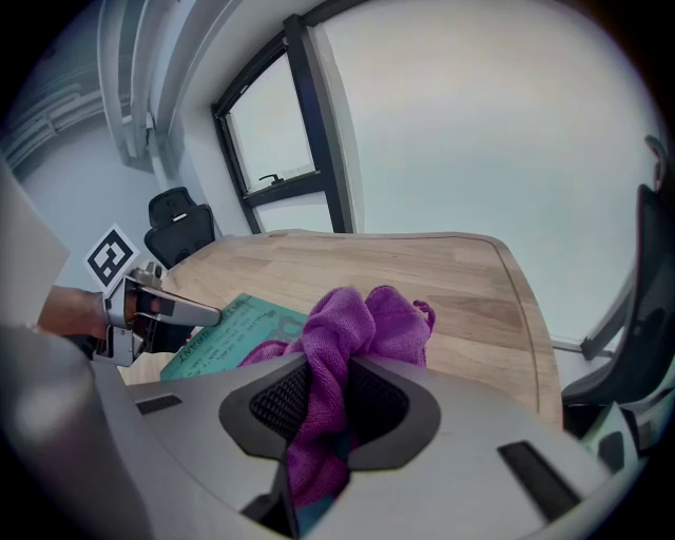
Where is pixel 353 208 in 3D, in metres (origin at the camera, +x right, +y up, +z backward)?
(0.089, 0.343, -0.788)

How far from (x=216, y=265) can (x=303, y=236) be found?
1.069 ft

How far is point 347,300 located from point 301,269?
233 mm

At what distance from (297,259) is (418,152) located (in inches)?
23.79

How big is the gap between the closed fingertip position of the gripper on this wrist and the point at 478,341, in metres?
0.15

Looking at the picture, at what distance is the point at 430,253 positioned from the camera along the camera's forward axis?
0.869 feet

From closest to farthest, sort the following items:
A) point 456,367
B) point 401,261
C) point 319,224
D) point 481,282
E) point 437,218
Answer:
1. point 456,367
2. point 481,282
3. point 401,261
4. point 437,218
5. point 319,224

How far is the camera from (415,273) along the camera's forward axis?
23.2cm

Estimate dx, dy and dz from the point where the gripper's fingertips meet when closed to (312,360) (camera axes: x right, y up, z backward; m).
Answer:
(-0.008, 0.000, 0.016)

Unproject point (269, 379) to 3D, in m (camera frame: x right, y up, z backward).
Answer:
(-0.032, -0.050, -0.065)

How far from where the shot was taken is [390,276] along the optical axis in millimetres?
241

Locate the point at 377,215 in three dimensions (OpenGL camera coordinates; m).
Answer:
(0.201, 0.291, -0.750)

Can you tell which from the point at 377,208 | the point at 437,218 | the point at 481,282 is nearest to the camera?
the point at 481,282

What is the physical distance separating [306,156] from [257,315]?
0.88 meters

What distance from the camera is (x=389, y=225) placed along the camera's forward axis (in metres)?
0.74

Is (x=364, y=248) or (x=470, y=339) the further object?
(x=364, y=248)

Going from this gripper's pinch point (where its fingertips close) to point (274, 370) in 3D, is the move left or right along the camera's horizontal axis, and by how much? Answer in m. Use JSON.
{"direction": "left", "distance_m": 0.026}

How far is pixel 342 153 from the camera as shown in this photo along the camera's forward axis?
0.63m

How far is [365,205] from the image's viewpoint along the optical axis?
29.48 inches

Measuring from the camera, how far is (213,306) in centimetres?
27.6

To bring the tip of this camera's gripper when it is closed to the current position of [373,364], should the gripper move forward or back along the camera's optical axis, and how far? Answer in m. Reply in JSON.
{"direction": "back", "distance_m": 0.022}

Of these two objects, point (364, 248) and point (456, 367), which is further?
point (364, 248)

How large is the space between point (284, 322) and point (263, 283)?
0.18 metres

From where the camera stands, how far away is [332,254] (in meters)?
0.34

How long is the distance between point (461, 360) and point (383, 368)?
0.10 meters

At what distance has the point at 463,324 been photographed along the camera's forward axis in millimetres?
145

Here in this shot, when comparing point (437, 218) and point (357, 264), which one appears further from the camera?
point (437, 218)
